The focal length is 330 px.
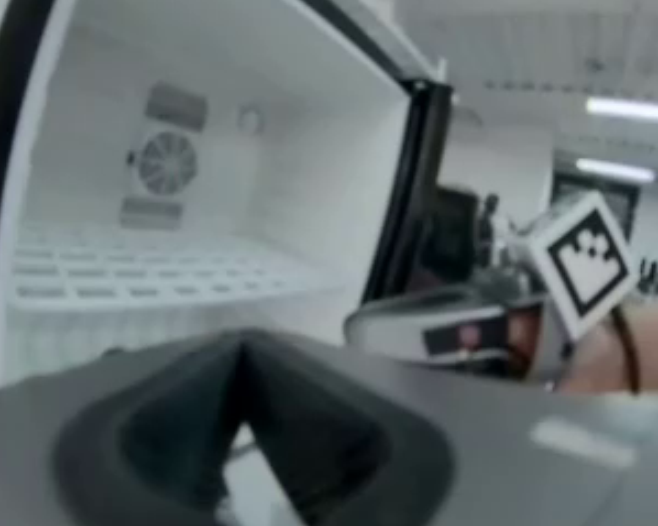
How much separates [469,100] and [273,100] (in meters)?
4.87

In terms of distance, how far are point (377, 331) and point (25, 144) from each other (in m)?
0.22

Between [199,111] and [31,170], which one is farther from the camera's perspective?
[199,111]

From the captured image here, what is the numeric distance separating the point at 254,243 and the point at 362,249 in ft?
0.50

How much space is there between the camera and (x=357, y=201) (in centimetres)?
42.0

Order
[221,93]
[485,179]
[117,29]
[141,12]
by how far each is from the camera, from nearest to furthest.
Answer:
[141,12], [117,29], [221,93], [485,179]

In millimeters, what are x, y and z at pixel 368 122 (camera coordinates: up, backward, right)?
(174, -401, 56)

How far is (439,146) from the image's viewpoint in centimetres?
39.8

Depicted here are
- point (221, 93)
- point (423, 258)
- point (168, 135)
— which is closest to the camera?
point (168, 135)

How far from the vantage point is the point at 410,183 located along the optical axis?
404 millimetres

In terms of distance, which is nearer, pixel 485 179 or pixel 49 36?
pixel 49 36

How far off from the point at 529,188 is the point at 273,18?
559.5cm

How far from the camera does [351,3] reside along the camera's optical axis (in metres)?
1.04

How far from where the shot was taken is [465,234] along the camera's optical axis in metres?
0.64

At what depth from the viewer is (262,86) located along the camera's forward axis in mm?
406

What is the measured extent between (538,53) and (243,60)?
3750 mm

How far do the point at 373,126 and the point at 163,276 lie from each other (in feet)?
0.99

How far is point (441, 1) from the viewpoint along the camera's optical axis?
2152mm

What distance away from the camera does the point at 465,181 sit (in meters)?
5.24

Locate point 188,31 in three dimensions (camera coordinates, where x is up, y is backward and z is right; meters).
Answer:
(0.215, -0.240, -0.126)

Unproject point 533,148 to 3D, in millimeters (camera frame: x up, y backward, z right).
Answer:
(1531, -4734, 3189)

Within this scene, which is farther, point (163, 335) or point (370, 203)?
point (163, 335)

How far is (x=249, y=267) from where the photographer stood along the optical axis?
1.150ft
